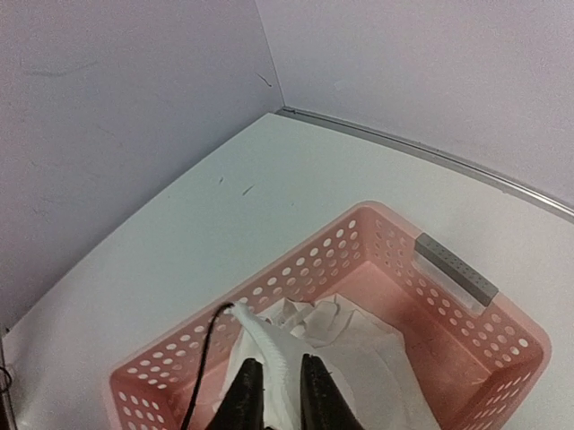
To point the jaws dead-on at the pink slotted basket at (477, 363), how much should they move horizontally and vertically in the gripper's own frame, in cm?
right: 17.6 cm, then down: 12.6 cm
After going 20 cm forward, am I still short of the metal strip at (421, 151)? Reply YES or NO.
YES
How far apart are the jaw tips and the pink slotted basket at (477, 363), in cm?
approx 22.8 cm
